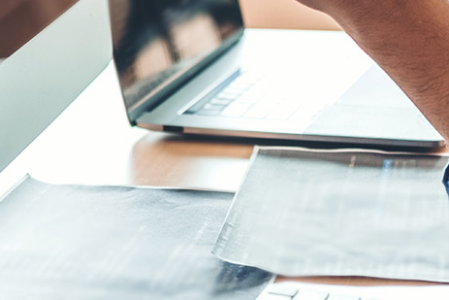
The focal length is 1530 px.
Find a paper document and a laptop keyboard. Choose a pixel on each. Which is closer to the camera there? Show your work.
Paper document: at (100, 259), depth ≈ 107.5 cm
Laptop keyboard: at (245, 99), depth ≈ 137.9 cm
Depths: 107.5 < 137.9
Answer: paper document
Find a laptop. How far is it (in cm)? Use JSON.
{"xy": [204, 11], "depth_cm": 150.0}
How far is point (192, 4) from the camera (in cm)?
147.7
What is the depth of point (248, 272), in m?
1.050
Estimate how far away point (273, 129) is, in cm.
129.3
